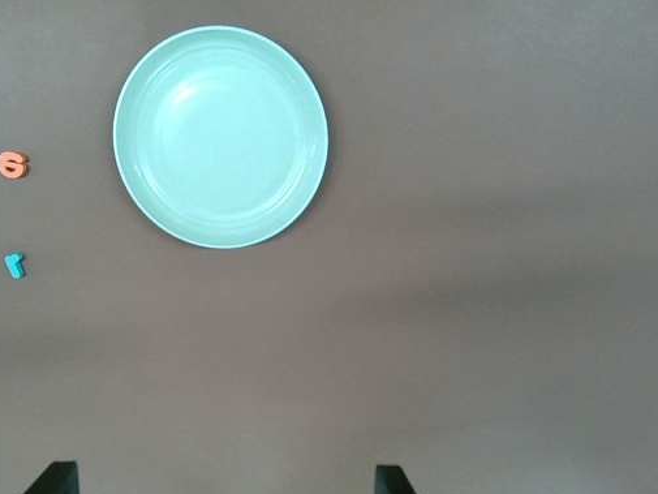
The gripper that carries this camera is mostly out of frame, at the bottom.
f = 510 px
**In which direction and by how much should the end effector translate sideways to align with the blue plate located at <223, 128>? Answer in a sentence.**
The lateral move that lines the hand up with the blue plate located at <223, 128> is 2.6cm left.

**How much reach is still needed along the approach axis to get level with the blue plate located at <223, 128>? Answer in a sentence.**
The approach depth from the fingertips to the blue plate located at <223, 128> is about 34.1cm.

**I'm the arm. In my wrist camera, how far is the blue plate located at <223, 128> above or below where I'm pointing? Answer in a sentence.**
The up/down offset of the blue plate located at <223, 128> from the tool axis, in the gripper's own frame, is 17.9cm up.

